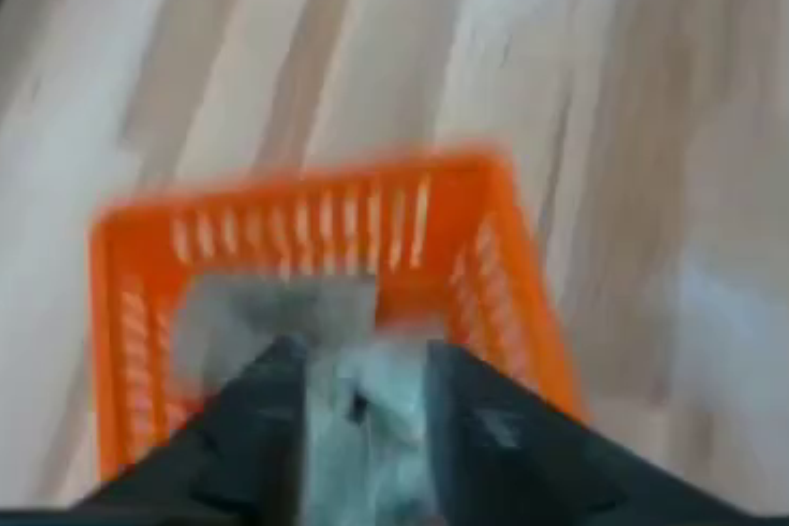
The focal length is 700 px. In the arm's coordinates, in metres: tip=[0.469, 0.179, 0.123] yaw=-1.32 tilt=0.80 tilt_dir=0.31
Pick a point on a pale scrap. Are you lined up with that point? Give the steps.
Pale scrap: at (367, 499)
Spot straight below the gripper: (371, 462)
Error right in the image ~ -0.001 m
Error up in the image ~ -0.009 m
Image right, in the arm's axes = (cos(yaw), sin(yaw)) = (cos(-1.32), sin(-1.32)) = (0.248, -0.969)
Image up, in the arm's axes = (-sin(yaw), cos(yaw)) = (0.969, 0.248)
Move = error right * image right + error up * image up = -0.001 * (0.248, -0.969) + (-0.009) * (0.969, 0.248) = (-0.009, -0.001) m
New position = tip + move = (0.469, 0.179) + (-0.009, -0.001) = (0.460, 0.178) m
Distance to move = sqrt((-0.009)**2 + (-0.001)**2) = 0.009 m
Lined up (within 0.02 m)? 0.009 < 0.02, so yes
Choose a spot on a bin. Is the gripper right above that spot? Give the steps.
Bin: at (301, 226)
Spot straight below the gripper: (371, 462)
Error right in the image ~ -0.017 m
Error up in the image ~ 0.063 m
Image right, in the arm's axes = (cos(yaw), sin(yaw)) = (cos(-1.32), sin(-1.32)) = (0.248, -0.969)
Image up, in the arm's axes = (-sin(yaw), cos(yaw)) = (0.969, 0.248)
Move = error right * image right + error up * image up = -0.017 * (0.248, -0.969) + 0.063 * (0.969, 0.248) = (0.057, 0.032) m
New position = tip + move = (0.469, 0.179) + (0.057, 0.032) = (0.526, 0.211) m
Distance to move = sqrt(0.057**2 + 0.032**2) = 0.065 m
Lined up (within 0.02 m)? 0.065 >= 0.02, so no
